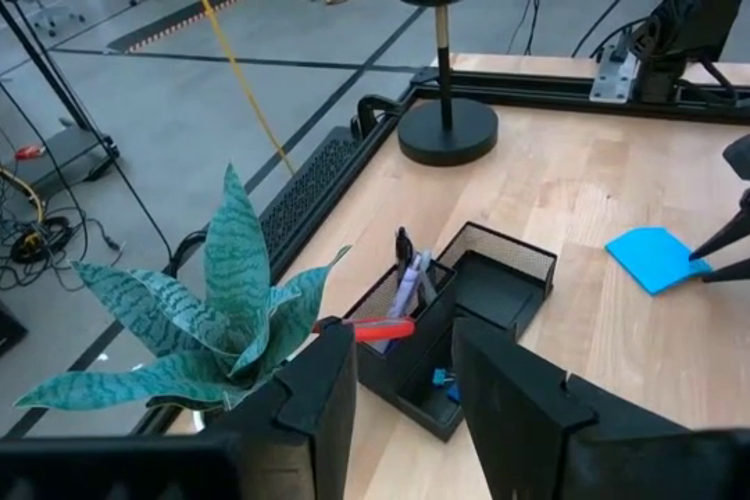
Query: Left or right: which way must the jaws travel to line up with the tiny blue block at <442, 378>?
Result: Right.
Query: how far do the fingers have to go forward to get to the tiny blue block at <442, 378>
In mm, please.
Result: 264mm.
